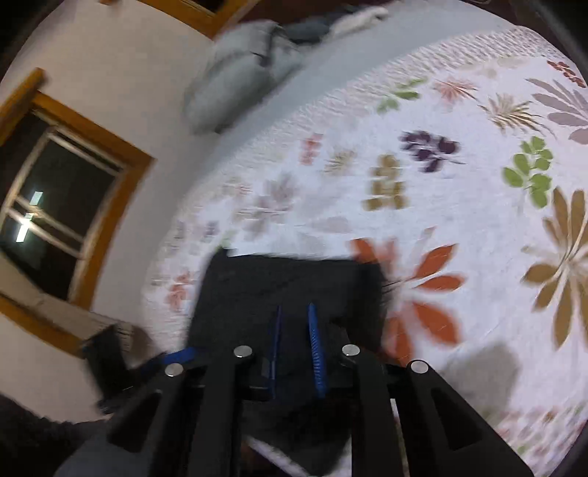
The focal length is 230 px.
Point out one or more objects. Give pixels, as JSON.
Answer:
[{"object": "pants", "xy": [279, 286]}, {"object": "window", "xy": [55, 205]}]

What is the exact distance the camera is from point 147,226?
1.471 meters

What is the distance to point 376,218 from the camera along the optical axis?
0.246 m

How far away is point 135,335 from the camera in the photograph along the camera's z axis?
50.94 inches

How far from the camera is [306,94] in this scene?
61.2cm

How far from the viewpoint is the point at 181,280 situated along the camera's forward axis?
0.638m

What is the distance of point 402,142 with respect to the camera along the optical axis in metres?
0.257

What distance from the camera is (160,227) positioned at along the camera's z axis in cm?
154.7

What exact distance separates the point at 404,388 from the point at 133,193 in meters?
1.917

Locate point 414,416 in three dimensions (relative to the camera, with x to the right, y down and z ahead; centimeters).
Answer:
(4.1, 5.7, 5.3)

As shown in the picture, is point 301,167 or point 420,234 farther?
point 301,167

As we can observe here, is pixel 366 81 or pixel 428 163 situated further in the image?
pixel 366 81

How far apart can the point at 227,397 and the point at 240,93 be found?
1.257 m

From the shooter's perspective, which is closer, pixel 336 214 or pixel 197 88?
pixel 336 214

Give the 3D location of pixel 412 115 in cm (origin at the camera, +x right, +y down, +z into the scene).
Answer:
(17.9, -20.2, 26.0)

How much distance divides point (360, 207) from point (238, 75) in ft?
3.447

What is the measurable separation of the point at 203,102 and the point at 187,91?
174 millimetres

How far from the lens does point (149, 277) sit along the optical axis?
3.130ft
